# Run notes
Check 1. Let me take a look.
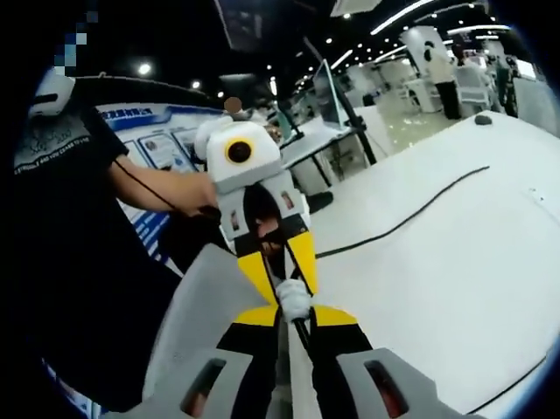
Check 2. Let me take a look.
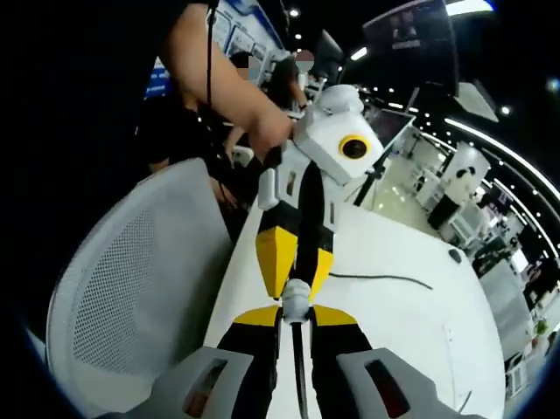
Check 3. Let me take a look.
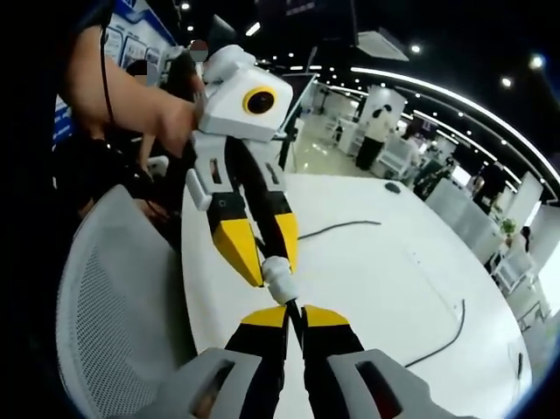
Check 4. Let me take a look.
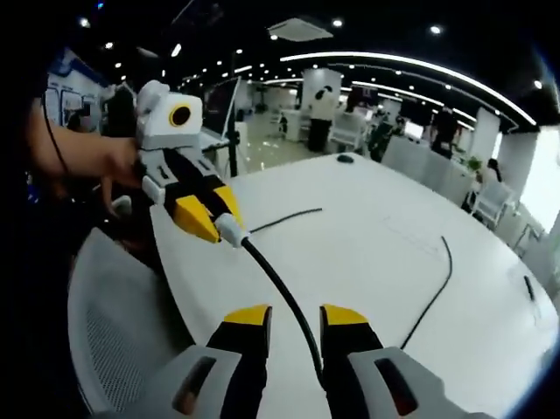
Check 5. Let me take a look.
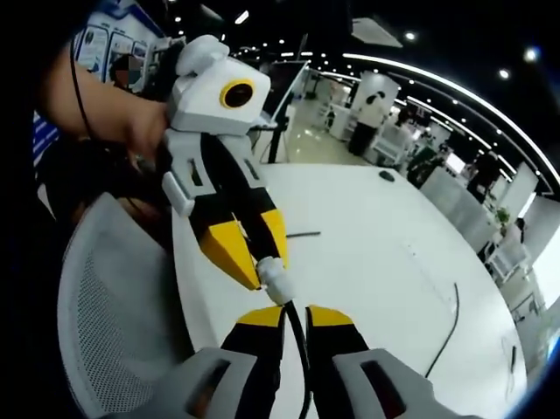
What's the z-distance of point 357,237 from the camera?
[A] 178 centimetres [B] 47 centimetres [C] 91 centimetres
[B]
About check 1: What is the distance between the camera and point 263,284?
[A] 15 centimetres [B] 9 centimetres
[A]
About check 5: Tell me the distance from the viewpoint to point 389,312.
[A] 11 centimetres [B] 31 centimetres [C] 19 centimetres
[B]
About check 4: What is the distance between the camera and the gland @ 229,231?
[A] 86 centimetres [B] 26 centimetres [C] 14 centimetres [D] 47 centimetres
[C]
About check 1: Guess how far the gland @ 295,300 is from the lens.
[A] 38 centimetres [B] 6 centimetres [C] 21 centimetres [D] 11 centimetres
[D]
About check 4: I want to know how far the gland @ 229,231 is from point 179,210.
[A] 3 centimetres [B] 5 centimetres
[B]
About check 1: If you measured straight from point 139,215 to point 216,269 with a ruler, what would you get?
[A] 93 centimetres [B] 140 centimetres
[B]
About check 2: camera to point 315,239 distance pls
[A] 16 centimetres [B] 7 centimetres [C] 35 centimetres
[A]
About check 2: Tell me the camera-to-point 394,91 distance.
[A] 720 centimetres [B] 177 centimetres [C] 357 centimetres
[C]
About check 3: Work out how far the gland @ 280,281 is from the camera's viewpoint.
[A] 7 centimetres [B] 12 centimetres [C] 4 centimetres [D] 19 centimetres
[B]
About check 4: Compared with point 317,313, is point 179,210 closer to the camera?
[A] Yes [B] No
[A]
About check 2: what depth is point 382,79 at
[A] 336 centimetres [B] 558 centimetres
[A]
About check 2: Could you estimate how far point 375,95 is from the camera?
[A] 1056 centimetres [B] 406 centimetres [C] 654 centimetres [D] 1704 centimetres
[B]
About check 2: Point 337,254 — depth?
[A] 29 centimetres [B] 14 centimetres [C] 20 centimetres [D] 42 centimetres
[D]
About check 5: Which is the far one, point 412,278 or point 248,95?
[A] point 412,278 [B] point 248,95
[A]
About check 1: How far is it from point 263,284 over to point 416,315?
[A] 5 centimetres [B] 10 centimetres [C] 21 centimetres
[C]
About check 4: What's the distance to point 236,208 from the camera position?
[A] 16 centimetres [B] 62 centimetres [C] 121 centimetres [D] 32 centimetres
[A]
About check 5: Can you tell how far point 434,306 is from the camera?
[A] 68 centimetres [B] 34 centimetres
[B]
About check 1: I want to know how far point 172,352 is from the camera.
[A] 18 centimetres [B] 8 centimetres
[A]
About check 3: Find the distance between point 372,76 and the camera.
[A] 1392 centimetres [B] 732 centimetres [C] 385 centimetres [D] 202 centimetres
[C]
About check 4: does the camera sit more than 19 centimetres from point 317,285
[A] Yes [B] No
[A]
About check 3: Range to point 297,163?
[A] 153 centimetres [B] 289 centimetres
[B]
